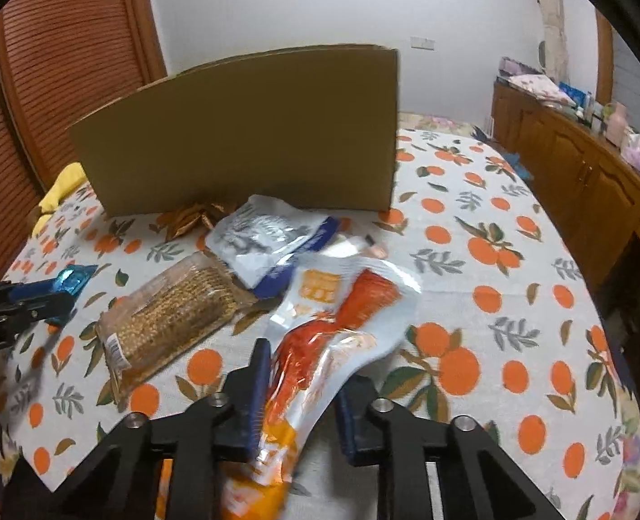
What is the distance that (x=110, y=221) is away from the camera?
0.812 feet

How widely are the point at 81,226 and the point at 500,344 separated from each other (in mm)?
431

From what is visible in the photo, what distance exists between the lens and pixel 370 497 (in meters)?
0.08

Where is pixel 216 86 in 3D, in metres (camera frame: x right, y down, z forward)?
(-0.064, -0.115, 0.147)

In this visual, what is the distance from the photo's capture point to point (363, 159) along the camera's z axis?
0.18 m

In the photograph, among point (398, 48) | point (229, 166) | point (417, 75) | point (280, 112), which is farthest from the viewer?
point (417, 75)

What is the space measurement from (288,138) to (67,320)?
0.738 feet

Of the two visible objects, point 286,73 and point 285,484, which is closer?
point 285,484

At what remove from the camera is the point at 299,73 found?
139mm

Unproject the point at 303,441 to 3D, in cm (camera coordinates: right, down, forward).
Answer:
(-0.5, 6.2, 8.1)

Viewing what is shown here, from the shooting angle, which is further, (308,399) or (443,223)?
(443,223)

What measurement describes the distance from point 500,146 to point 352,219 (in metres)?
2.05

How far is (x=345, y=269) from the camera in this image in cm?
13.3

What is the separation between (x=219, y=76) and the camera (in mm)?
142

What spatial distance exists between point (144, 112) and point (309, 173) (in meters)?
0.14

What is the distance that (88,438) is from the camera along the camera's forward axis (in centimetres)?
9.1

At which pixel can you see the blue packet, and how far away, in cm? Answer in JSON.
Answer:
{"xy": [76, 278], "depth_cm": 17.3}

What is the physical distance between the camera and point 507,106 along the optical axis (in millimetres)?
1398
